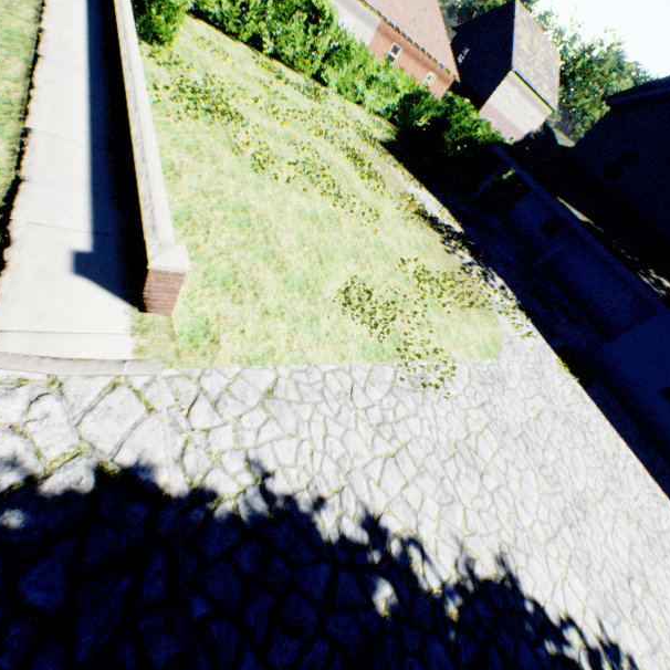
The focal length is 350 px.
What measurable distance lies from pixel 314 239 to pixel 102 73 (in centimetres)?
566

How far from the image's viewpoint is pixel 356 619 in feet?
12.3

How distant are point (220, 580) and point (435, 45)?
1674 inches

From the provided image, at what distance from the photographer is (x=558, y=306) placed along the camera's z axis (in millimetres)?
15724

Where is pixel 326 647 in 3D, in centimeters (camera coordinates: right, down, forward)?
(-8, 305, 347)

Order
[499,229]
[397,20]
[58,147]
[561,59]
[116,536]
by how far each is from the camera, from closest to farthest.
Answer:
[116,536] < [58,147] < [499,229] < [397,20] < [561,59]

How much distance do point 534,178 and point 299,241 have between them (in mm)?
12757

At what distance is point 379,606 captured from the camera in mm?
3963

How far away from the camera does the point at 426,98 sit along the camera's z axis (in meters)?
20.5

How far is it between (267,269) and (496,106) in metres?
45.3

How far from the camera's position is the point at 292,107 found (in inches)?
522

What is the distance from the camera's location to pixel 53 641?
2605 mm

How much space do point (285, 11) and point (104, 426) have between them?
18.0 meters

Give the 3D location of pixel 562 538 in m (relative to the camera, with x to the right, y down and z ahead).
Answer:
(4.04, 3.62, 6.25)

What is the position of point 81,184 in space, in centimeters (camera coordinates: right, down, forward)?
(-382, -228, 537)

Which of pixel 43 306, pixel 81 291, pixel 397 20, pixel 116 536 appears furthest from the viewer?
pixel 397 20

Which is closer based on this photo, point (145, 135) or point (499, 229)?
point (145, 135)

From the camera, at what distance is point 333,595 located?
3.79 metres

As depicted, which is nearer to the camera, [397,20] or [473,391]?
[473,391]

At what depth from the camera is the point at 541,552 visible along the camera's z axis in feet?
19.0

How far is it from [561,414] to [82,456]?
1026cm

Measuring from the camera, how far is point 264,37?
14712 millimetres
